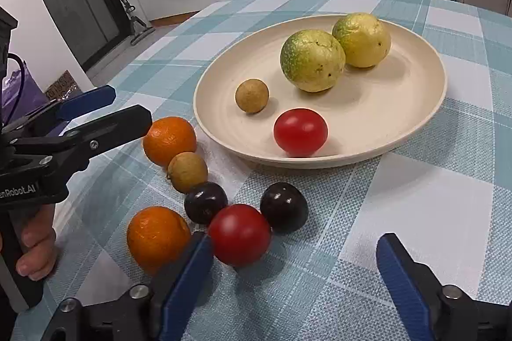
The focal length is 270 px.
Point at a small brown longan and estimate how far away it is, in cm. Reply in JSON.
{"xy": [252, 95], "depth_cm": 19.9}
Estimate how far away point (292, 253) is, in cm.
14.4
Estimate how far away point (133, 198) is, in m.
0.192
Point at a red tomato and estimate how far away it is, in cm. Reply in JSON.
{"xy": [300, 132], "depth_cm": 16.0}
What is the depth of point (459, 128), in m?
0.174
